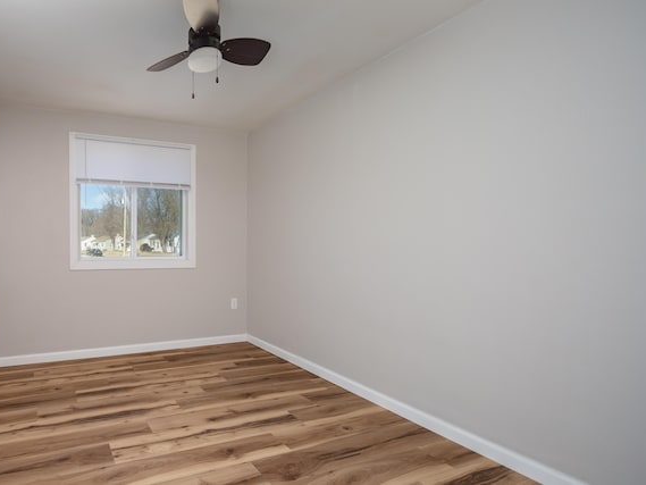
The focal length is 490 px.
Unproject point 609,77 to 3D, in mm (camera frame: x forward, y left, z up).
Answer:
(1964, -1174, 676)

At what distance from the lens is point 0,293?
442 centimetres

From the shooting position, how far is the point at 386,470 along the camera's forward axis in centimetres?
237

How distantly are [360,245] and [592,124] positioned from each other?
1826mm

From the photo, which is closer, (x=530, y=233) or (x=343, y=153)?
(x=530, y=233)

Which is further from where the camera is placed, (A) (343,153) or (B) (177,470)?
(A) (343,153)

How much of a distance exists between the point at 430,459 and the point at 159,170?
3.87 meters

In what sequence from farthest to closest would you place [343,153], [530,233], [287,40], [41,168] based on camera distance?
[41,168] > [343,153] > [287,40] > [530,233]

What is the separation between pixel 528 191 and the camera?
2297 mm

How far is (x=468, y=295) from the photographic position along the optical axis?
263 centimetres

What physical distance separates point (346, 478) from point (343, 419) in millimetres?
768

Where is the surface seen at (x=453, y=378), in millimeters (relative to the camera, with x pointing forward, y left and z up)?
(2738, -742, -773)

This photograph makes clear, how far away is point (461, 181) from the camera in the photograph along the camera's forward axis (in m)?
2.68

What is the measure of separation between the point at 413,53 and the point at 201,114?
2.43 meters

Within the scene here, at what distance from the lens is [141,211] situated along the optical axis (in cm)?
507

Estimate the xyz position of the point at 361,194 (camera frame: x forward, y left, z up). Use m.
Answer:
(3.53, -0.28, 0.35)

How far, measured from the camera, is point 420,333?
298 centimetres

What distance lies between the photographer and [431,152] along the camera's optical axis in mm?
2883

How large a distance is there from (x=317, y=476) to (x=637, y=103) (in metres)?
2.13

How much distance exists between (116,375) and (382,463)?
8.61 ft

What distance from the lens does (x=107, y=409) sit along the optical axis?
3.27 metres

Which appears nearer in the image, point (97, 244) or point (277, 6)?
point (277, 6)

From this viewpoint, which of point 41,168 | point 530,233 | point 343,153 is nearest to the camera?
point 530,233
